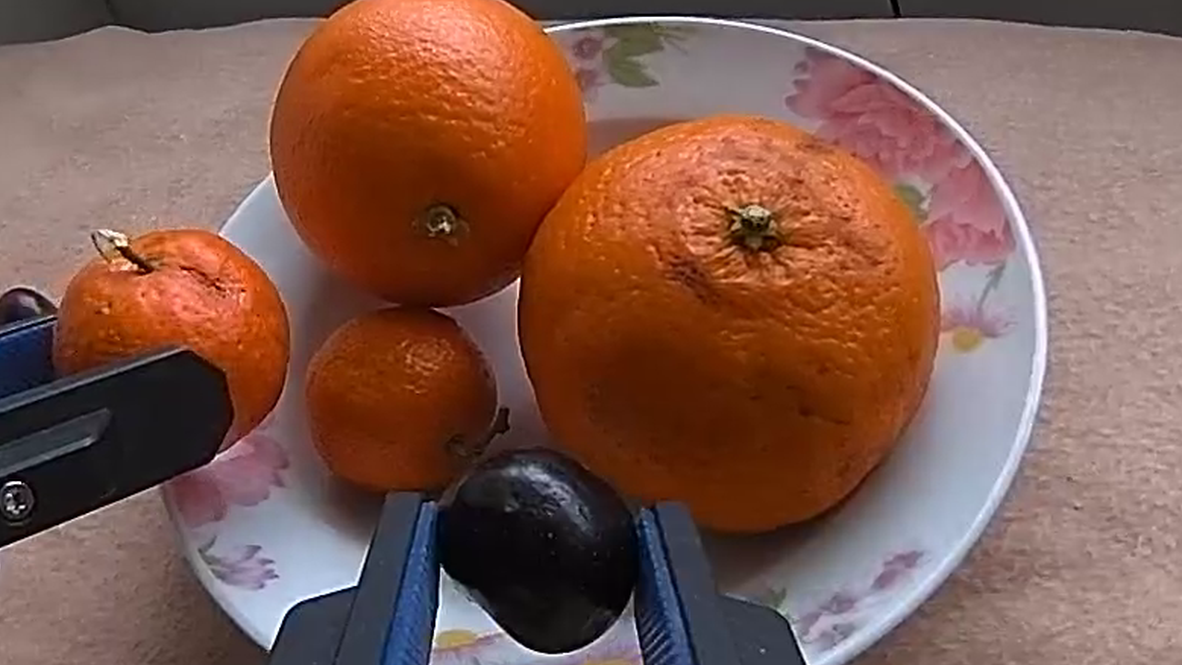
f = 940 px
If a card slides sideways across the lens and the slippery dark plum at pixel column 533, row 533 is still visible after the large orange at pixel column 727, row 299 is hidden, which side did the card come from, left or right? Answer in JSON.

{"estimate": "right"}

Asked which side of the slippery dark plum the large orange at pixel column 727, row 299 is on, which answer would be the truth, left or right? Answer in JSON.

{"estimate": "right"}

